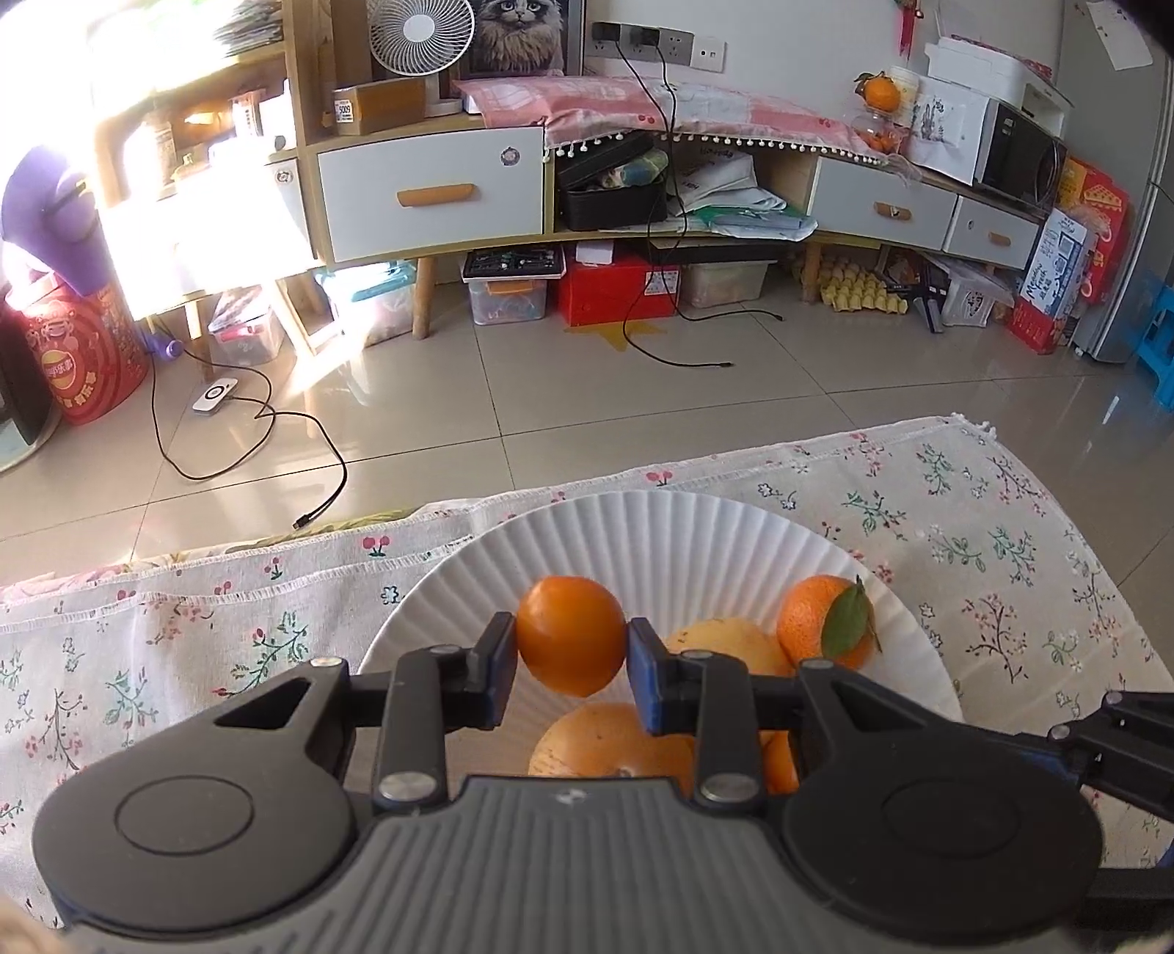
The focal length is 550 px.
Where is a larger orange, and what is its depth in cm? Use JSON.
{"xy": [572, 630], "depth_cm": 14.8}
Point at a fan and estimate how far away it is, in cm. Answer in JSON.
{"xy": [413, 48], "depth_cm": 64.4}
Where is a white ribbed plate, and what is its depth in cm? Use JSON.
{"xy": [679, 561], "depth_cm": 21.3}
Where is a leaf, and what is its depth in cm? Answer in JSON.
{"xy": [845, 624], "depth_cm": 15.8}
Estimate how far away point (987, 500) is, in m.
0.29
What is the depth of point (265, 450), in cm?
76.5
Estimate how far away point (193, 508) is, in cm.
67.6
